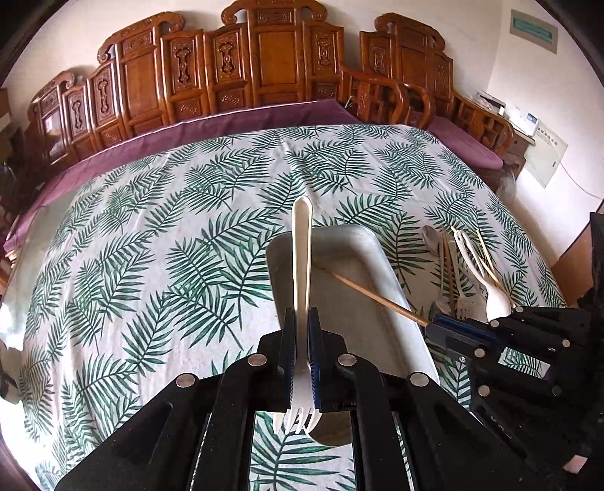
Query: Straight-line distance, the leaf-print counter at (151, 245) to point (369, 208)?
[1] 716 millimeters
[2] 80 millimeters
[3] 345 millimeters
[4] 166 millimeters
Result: [3] 345 millimeters
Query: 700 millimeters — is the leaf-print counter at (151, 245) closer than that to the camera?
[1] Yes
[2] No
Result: [1] Yes
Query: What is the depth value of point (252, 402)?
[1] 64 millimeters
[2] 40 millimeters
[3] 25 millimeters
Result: [1] 64 millimeters
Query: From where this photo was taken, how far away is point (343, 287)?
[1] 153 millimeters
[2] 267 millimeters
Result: [2] 267 millimeters
